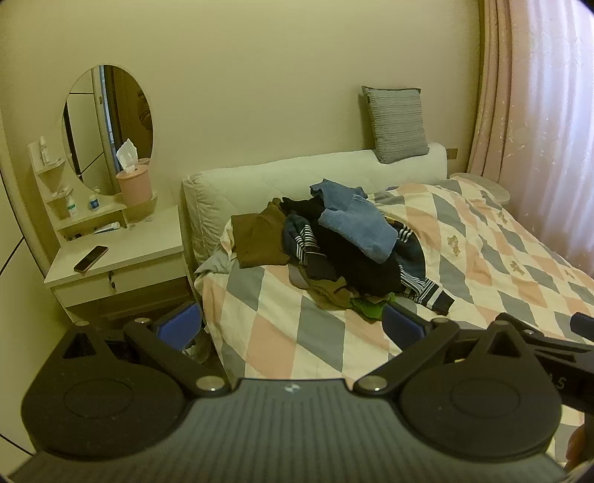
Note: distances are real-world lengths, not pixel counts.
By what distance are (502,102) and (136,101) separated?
2151 millimetres

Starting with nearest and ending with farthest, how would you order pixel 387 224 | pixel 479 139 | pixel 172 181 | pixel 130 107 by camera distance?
1. pixel 387 224
2. pixel 130 107
3. pixel 172 181
4. pixel 479 139

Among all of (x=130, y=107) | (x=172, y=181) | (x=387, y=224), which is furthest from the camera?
(x=172, y=181)

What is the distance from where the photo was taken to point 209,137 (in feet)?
3.441

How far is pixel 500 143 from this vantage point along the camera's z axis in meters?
1.485

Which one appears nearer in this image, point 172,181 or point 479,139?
point 172,181

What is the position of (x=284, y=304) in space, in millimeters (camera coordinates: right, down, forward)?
(-23, 168, 723)

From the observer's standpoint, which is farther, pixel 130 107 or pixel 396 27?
pixel 396 27

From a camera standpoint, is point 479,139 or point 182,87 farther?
point 479,139

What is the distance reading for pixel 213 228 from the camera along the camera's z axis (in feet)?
3.502

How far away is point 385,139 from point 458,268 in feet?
2.378

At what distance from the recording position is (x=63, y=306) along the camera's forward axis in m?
0.777

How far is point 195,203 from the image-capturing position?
105.7cm

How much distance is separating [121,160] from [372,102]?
113.8 centimetres

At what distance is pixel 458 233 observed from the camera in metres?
0.894

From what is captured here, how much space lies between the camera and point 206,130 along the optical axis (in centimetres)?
103.1

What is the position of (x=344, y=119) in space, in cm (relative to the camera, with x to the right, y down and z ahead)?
(25.5, -59.0, 126.1)

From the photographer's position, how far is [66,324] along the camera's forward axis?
0.925 meters

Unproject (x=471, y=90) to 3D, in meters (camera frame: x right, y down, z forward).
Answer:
(1.300, -1.089, 1.495)

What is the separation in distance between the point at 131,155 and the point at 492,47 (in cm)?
225.8

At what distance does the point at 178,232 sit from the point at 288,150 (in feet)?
1.998

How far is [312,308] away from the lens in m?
0.705

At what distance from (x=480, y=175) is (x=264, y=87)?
1710mm
